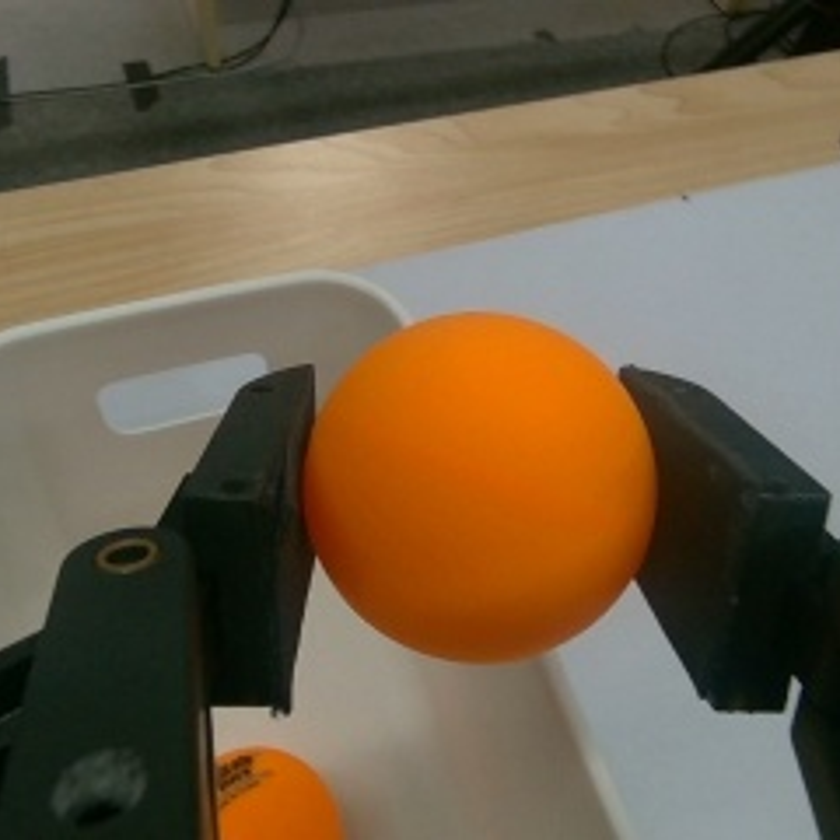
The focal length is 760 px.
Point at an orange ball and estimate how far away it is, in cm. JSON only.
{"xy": [477, 488], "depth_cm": 8.1}
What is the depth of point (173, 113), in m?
1.425
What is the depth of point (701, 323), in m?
0.300
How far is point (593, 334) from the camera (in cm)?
29.4
